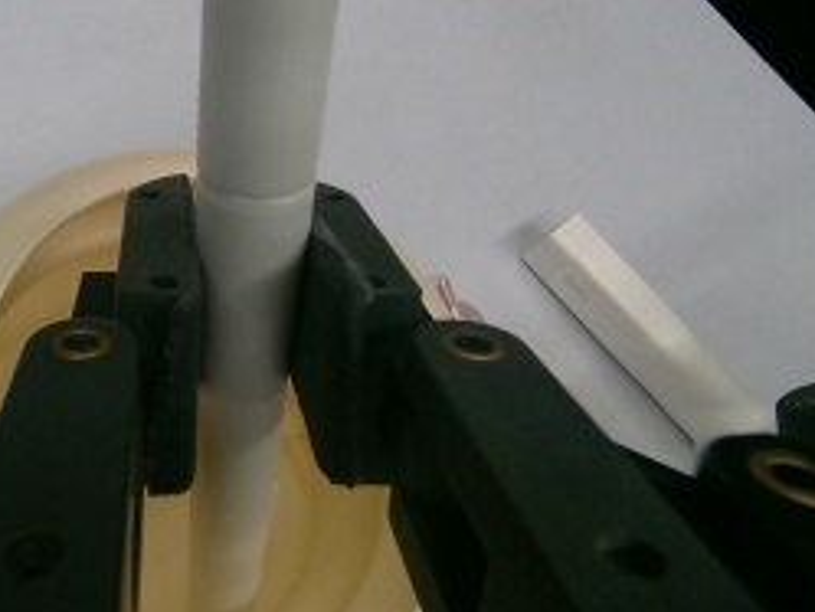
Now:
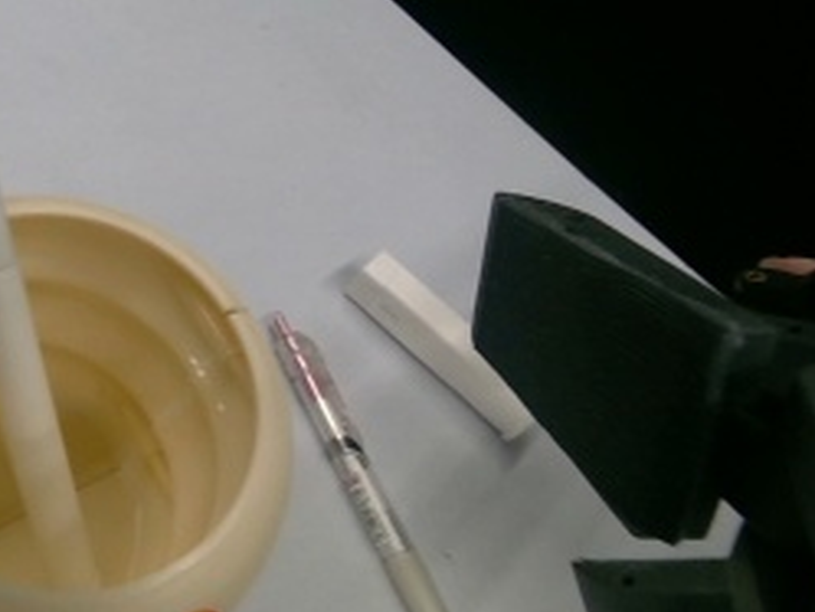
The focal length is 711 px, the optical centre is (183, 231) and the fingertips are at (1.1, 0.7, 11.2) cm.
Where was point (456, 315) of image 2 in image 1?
[670, 311]
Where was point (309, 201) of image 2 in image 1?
[489, 144]
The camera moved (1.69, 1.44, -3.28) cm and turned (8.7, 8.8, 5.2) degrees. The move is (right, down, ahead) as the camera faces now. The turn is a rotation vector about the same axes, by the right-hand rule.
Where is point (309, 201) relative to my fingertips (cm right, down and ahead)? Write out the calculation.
Match in image 1: (489, 144)
Lens distortion: small
Corrected for the turn = (489, 144) rotated by (-8.7, -8.8, -5.2) degrees = (361, 233)
Parallax in x = 361 − 309 = 52 px
Pixels from centre = 361 − 183 = 178 px
Depth = (focal length × move right − pixels from centre × move ahead) / parallax = (711 × 1.69 − 178 × (-3.28)) / 52 = (1201.59 − (-583.84)) / 52 = 1785.43 / 52 = 34.3 cm
Right of the camera = (x − centre x) × depth / focal length = (309 − 183) × 34.3 / 711 = 6.1 cm
Down from the camera = (y − centre y) × depth / focal length = (201 − 231) × 34.3 / 711 = -1.4 cm
From the fingertips = (right, down, depth) − fingertips = (6.1, -1.4, 34.3) − (1.1, 0.7, 11.2) = (5.0, -2.1, 23.1) cm
Between the fingers? no
